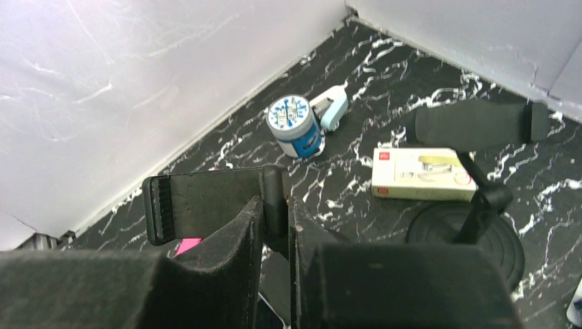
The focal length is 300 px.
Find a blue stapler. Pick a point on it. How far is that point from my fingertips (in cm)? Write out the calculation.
Where the fingertips would meet: pixel (275, 202), depth ≈ 14.9 cm
Blue stapler: pixel (328, 104), depth ≈ 45.8 cm
Forward = object depth − fingertip depth = 45.8 − 14.9 = 30.9 cm
Right of the fingertips ≈ 6.5 cm
Down from the fingertips ≈ -11.5 cm
Distance = √(forward² + right² + down²) = √(30.9² + 6.5² + (-11.5)²) = 33.6 cm
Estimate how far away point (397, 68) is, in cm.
48.1
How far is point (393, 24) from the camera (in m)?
0.523
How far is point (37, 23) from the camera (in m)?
0.365
